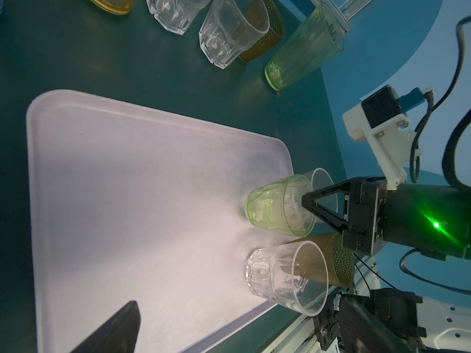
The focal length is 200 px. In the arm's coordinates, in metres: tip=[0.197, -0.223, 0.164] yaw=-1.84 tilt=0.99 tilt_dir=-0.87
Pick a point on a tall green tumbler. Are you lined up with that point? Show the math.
Tall green tumbler: at (315, 43)
Spot straight below the gripper: (141, 281)
Gap right in the picture: about 0.211 m
Gap up in the picture: about 0.365 m
Picture right, in the arm's axes = (cos(yaw), sin(yaw)) = (cos(-1.84), sin(-1.84)) = (-0.266, -0.964)
Picture up, in the arm's axes = (-sin(yaw), cos(yaw)) = (0.964, -0.266)
Move = gap right * picture right + gap up * picture up = 0.211 * (-0.266, -0.964) + 0.365 * (0.964, -0.266) = (0.296, -0.300) m
New position = tip + move = (0.197, -0.223) + (0.296, -0.300) = (0.493, -0.523) m
Length of the move = sqrt(0.296^2 + (-0.300)^2) = 0.421 m
Lined up (within 0.02 m)? 0.421 >= 0.02, so no
